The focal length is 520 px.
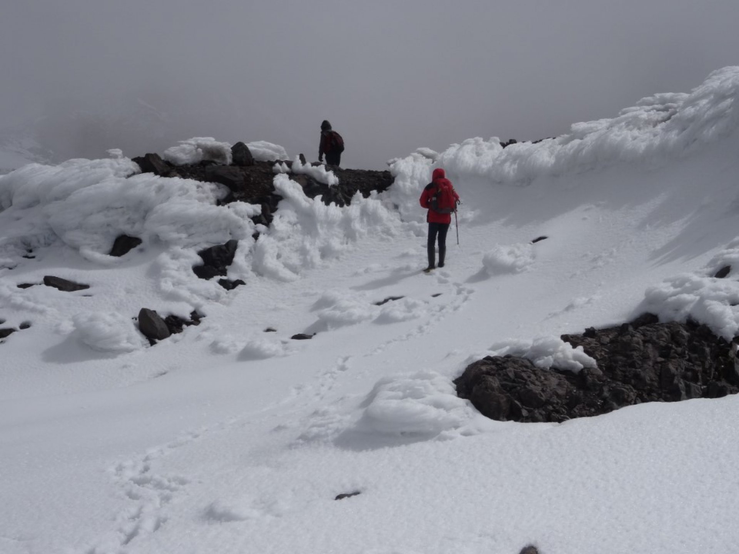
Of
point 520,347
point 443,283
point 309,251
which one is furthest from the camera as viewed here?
point 309,251

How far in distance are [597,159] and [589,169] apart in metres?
0.28

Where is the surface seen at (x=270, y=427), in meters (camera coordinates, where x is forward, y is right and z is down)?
(5.45, -1.04, 1.58)

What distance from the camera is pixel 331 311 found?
30.0ft

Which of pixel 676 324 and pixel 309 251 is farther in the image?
pixel 309 251

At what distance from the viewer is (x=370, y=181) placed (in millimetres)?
13547

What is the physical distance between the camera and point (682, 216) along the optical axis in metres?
9.31

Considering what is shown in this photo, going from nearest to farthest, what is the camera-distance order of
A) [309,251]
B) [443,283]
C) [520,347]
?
[520,347], [443,283], [309,251]

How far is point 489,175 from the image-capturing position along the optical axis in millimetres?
12852

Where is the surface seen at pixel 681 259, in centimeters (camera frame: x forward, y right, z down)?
(775, 466, -27)

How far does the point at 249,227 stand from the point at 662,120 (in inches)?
382

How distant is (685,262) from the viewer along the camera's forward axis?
24.7 feet

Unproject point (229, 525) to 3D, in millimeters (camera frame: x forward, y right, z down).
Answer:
(3633, -980, 1741)

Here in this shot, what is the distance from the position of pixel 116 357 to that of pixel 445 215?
6.43 metres

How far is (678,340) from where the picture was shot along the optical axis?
5.41m

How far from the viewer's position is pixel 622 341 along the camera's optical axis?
5477 mm

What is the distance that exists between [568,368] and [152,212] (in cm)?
944

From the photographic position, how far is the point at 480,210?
40.7ft

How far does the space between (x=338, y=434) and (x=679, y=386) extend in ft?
10.5

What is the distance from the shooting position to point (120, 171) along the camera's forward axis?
12258 millimetres

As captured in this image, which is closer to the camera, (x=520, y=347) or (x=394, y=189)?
(x=520, y=347)

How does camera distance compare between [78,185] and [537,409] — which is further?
[78,185]

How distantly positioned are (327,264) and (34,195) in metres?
7.02
